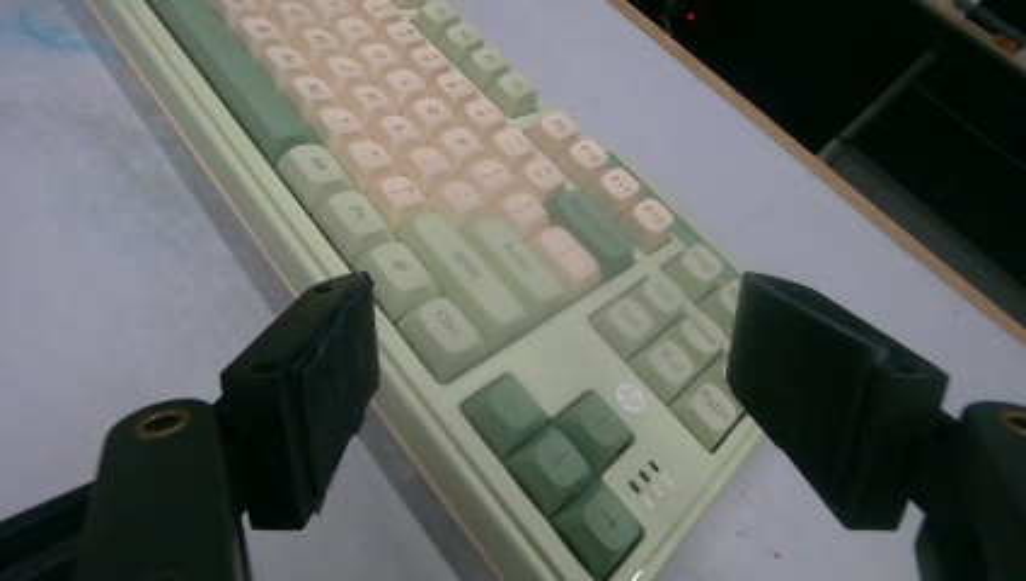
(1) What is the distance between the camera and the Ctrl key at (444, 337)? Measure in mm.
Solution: 148 mm from the camera.
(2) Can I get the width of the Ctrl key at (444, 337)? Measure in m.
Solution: Around 0.016 m, I'd say.
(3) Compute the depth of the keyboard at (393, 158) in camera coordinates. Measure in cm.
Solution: Estimated at 19.0 cm.
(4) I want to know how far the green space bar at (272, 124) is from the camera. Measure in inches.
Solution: The green space bar at (272, 124) sits about 6.9 in away.
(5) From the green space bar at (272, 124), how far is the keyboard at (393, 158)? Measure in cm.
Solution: Looks like 4.1 cm.
